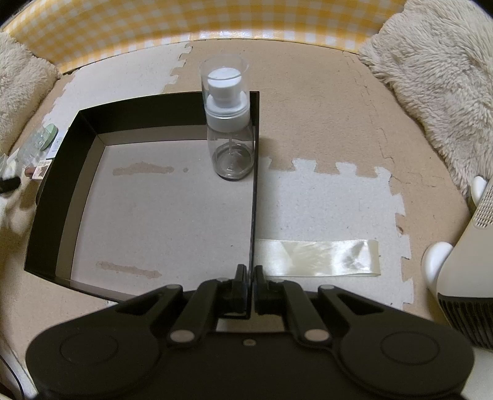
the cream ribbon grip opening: 32 mm
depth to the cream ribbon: 194 mm
